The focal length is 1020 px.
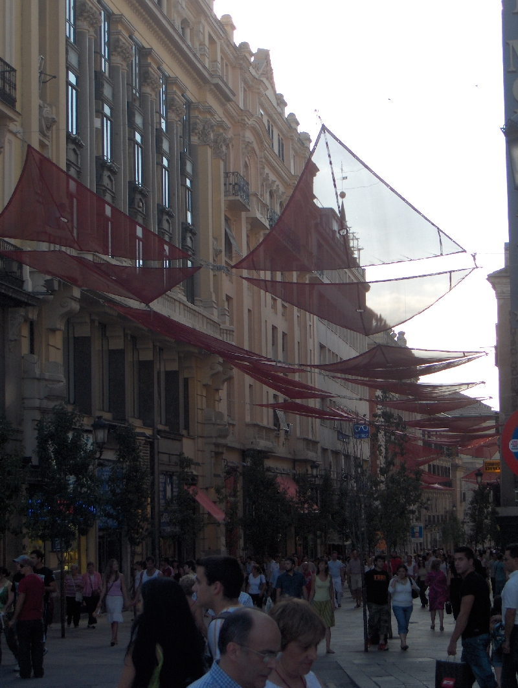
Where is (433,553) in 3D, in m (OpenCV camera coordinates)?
(6.95, 8.34, 40.53)

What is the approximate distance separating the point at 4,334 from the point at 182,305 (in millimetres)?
11540

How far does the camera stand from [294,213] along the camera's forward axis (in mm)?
14727

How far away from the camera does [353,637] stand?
830 inches

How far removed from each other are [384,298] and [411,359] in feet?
10.2

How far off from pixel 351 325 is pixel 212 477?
25.0m

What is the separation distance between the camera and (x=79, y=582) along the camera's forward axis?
25000 millimetres

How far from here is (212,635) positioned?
5684mm

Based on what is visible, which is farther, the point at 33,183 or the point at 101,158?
the point at 101,158

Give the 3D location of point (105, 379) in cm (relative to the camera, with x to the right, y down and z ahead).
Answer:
(-469, 108, 3119)

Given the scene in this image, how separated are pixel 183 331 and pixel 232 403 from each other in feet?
90.6

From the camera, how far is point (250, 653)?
3.71 meters

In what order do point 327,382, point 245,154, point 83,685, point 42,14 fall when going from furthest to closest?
1. point 327,382
2. point 245,154
3. point 42,14
4. point 83,685

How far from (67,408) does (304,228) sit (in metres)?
12.8

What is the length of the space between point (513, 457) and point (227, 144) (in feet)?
114

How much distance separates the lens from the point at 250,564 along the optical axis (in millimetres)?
31391

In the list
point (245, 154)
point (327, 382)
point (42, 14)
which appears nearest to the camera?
point (42, 14)

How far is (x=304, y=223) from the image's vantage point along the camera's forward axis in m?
14.8

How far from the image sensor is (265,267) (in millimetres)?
14797

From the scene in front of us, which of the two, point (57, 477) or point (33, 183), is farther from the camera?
point (57, 477)

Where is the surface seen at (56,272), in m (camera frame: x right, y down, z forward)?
(-3.09, -1.09, 15.48)

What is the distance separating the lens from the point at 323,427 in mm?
62375

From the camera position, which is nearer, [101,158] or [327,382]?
[101,158]
